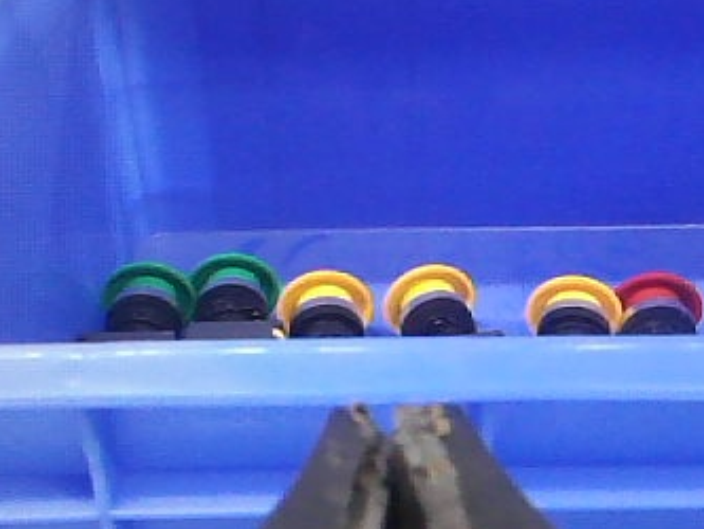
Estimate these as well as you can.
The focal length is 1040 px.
(1) Is the separation between the spot at (140, 5) and the camera under 1000 mm? Yes or no?
Solution: Yes.
(2) How far does the spot at (1, 303) lie from the point of view of this shot? Roughly is fine. Tell me briefly.
Solution: The estimated depth of the spot at (1, 303) from the camera is 324 mm.
(3) What's the distance to the spot at (100, 132) from the camera position? Roughly is fine. Tell me briefly.
Solution: Seen from the camera, the spot at (100, 132) lies at a depth of 437 mm.
(4) Does the spot at (204, 458) appear closer to the camera than the spot at (504, 519) in this picture? Yes or no?
Solution: No.
(5) Along the viewing direction, how far away is the spot at (525, 400)? Roughly is fine. Tell me briefly.
Solution: The distance from the camera to the spot at (525, 400) is 162 mm.
